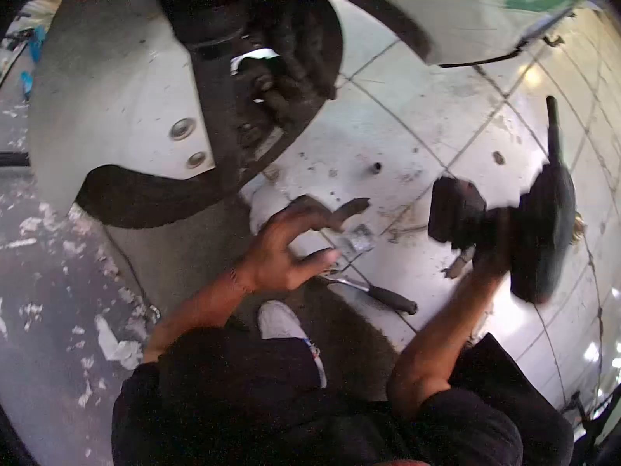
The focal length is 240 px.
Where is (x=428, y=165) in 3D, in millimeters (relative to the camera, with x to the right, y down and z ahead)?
(256, -146, 462)

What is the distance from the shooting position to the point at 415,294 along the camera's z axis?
480 mm

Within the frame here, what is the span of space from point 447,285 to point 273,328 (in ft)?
1.340

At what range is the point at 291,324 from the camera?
0.508 metres

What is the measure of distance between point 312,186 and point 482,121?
453mm

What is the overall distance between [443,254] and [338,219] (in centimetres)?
25.3

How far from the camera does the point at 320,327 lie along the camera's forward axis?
541 millimetres

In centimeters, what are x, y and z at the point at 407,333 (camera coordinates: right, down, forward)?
(23.2, 24.2, 50.3)

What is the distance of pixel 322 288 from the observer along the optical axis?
1.782 ft

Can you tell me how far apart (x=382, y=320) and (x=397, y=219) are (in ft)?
0.768

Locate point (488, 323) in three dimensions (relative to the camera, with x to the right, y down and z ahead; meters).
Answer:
(0.401, 0.206, 0.399)

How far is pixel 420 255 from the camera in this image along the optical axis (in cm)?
48.2

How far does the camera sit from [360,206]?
19.38 inches

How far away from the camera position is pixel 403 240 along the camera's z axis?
48.5 centimetres

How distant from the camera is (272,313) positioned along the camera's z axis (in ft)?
1.713

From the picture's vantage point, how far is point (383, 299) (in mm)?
502
